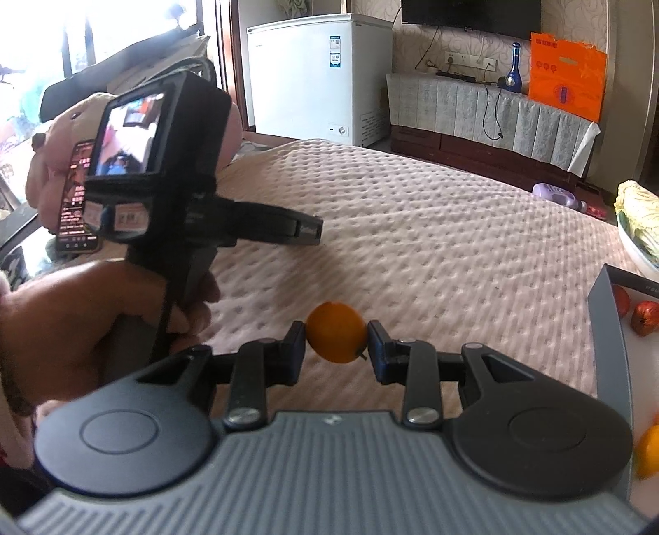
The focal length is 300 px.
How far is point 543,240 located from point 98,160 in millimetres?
406

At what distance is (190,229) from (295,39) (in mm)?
1853

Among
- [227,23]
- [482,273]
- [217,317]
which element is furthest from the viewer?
[227,23]

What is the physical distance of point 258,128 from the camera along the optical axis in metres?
2.03

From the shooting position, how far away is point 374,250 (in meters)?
0.28

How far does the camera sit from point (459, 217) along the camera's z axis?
329mm

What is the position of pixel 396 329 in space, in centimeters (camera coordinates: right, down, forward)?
(4.3, 5.5, 21.0)

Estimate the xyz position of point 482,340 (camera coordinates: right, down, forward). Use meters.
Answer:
(0.106, 0.064, 0.196)

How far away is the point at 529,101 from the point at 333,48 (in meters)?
1.08

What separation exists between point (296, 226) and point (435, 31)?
6.923 ft

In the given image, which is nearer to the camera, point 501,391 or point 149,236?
point 501,391

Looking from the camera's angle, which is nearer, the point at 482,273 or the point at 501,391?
the point at 501,391

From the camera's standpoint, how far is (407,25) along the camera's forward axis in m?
1.62

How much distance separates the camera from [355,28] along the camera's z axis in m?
1.32

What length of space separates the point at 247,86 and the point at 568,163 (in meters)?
2.16

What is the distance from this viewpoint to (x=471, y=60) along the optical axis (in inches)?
60.65

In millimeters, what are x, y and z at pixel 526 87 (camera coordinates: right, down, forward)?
(1129, -977, 1346)

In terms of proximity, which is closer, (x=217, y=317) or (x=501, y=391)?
(x=501, y=391)

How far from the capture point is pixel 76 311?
0.10 metres

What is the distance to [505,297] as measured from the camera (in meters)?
0.23

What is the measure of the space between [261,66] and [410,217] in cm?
190.5

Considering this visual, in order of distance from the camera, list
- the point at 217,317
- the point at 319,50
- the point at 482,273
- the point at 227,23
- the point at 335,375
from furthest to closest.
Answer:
the point at 227,23, the point at 319,50, the point at 482,273, the point at 217,317, the point at 335,375

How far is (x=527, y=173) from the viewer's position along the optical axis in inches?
53.86
